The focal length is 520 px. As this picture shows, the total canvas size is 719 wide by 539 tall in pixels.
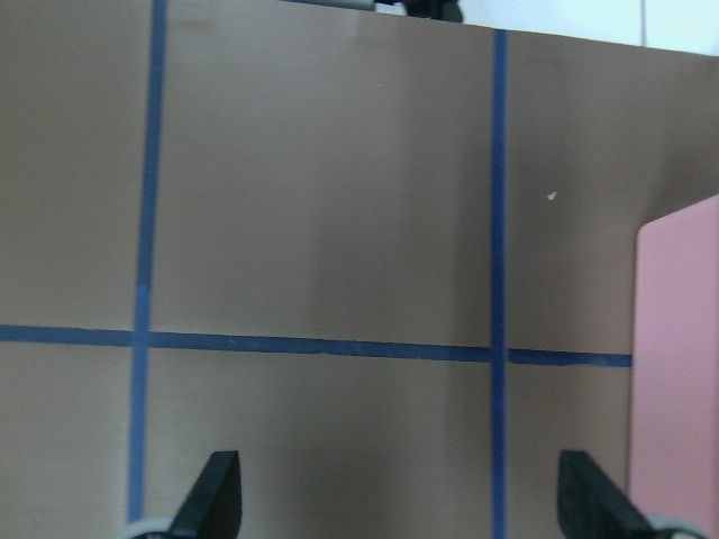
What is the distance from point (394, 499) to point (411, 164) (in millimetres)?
229

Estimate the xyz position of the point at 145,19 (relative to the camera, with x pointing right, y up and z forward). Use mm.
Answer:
(-148, 172, 354)

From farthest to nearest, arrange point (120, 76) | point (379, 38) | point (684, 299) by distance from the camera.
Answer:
point (379, 38) > point (120, 76) > point (684, 299)

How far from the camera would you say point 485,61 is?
380 millimetres

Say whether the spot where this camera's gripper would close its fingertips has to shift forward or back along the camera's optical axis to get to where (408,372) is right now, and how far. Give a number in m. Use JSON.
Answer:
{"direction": "forward", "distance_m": 0.196}

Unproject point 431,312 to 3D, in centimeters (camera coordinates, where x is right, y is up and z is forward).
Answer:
(4.8, -2.8, 36.1)

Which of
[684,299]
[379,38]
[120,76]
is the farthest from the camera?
[379,38]

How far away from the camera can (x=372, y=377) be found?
0.353m

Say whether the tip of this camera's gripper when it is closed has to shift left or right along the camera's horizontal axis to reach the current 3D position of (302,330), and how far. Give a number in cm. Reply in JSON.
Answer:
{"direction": "left", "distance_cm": 5.3}

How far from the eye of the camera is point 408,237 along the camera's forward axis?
14.31 inches

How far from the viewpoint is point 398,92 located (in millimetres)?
370

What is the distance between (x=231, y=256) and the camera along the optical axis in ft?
1.145

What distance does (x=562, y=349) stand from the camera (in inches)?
14.52

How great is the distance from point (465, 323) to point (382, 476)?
11.8 centimetres

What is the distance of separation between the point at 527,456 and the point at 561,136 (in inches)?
9.06

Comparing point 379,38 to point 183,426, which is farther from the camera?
point 379,38

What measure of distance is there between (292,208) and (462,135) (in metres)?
0.132

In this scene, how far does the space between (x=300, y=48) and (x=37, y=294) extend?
239 mm

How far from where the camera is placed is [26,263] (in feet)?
1.093

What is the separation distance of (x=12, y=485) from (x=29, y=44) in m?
0.286

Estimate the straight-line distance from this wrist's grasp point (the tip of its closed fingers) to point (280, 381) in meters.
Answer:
0.198

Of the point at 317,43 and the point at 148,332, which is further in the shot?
the point at 317,43

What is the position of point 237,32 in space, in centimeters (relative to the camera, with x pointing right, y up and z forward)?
(-8.6, 16.6, 36.0)

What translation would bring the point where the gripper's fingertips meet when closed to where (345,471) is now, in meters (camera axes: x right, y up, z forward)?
(-0.024, -0.075, 0.187)

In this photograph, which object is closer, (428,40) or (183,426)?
(183,426)

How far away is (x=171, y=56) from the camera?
354 mm

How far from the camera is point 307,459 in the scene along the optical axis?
1.131 ft
